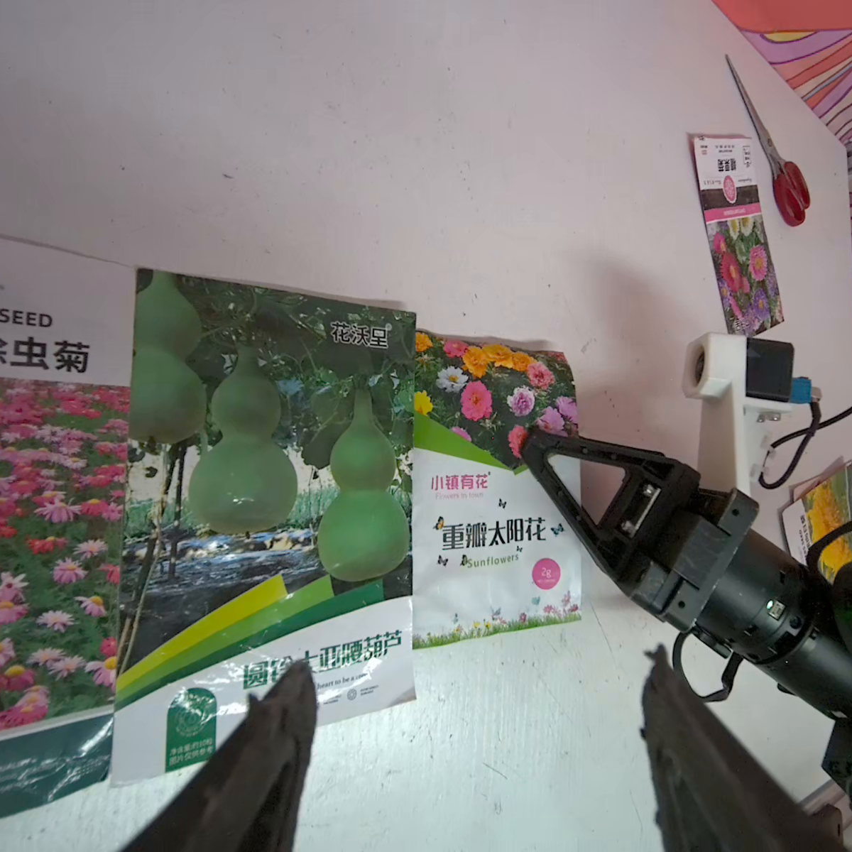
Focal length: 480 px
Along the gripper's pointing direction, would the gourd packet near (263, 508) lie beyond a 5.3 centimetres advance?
yes

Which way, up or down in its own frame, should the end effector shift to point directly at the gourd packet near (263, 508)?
down

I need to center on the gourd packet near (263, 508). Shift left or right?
left

